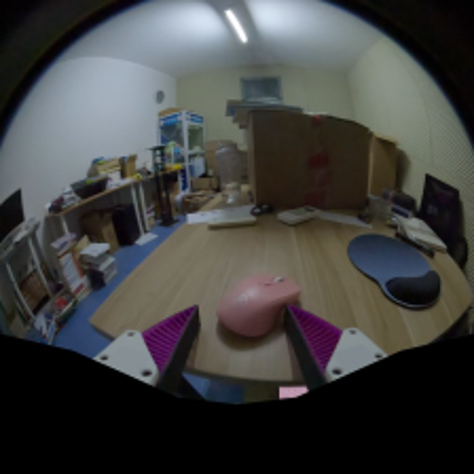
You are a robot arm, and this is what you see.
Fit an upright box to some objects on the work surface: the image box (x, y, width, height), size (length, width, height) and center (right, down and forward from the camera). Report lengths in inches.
pink computer mouse: [216, 273, 84, 63], [3.5, 2.1, 1.6], [1.0, 3.0, 7.6] in

